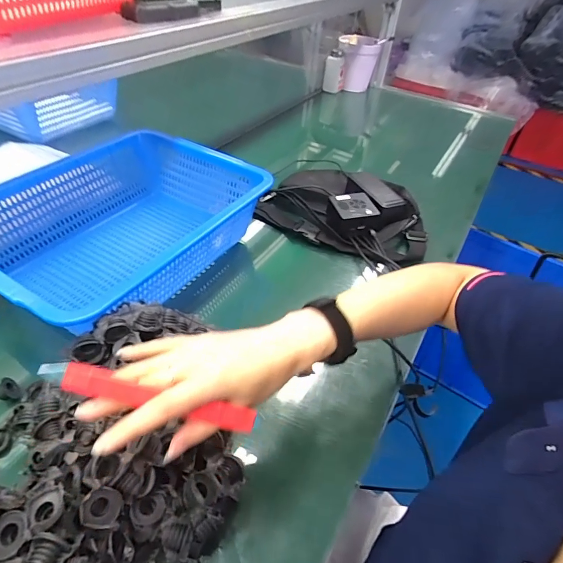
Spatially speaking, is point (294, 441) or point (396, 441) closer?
point (294, 441)

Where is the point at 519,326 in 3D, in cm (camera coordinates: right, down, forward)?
(19.9, 3.8, 32.0)

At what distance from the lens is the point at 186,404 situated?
0.262 m

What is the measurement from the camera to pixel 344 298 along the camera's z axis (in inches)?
13.63

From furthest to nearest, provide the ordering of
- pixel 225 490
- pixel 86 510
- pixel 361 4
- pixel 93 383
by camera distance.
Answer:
pixel 361 4, pixel 225 490, pixel 86 510, pixel 93 383

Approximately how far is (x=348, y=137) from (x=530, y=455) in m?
1.389

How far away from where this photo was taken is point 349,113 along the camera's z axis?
53.43 inches

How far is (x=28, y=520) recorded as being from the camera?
0.275 m

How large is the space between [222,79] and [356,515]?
149.8 centimetres

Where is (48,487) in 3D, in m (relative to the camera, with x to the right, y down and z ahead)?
(-0.179, 0.158, 0.292)

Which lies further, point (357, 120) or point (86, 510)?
point (357, 120)

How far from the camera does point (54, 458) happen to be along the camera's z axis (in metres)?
0.331

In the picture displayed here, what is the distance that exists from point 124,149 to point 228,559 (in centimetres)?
63.0

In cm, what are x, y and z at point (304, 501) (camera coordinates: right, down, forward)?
(2.4, 22.8, 39.6)

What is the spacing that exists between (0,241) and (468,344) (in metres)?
0.626

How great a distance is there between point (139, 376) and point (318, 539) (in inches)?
9.80

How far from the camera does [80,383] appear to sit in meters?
0.256

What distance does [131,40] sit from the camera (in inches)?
18.94

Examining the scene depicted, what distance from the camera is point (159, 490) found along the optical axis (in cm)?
33.3

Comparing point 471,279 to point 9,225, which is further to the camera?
point 9,225

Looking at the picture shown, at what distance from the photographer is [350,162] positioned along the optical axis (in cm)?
160.6

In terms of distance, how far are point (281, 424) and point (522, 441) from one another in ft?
0.942

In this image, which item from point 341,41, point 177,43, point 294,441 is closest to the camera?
point 294,441
